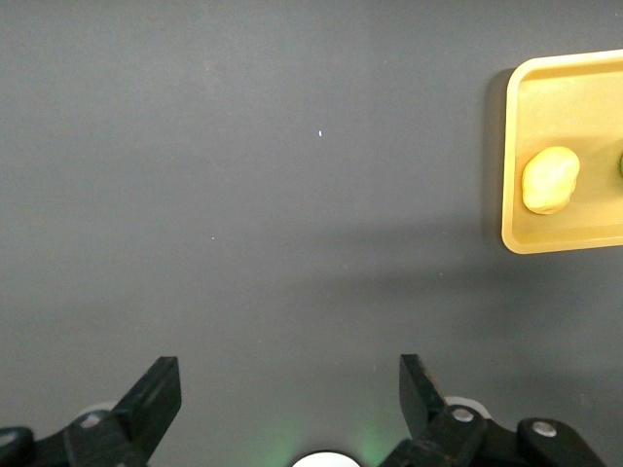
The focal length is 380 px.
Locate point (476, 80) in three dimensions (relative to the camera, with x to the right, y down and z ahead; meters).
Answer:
(0.220, -0.214, 0.509)

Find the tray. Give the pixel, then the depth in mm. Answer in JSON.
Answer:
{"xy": [565, 145], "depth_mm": 531}

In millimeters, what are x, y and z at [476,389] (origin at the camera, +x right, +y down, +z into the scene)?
(277, 260, 640)

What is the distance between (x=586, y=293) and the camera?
1.954 ft

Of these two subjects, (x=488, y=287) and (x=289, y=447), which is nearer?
(x=488, y=287)

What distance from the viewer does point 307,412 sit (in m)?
0.648

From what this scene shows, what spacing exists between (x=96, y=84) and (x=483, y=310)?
2.155 feet

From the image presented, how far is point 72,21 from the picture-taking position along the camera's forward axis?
0.483 m

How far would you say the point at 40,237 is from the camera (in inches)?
22.00

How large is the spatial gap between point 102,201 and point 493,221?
0.576 metres

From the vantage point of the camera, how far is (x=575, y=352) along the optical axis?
2.047 ft

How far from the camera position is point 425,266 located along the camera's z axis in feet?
1.902

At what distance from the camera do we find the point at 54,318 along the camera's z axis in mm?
594

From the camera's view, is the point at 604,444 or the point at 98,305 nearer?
the point at 98,305

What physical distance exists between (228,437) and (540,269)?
0.593m

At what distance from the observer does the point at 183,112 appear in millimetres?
515

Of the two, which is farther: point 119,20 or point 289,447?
point 289,447

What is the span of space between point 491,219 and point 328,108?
0.290 m
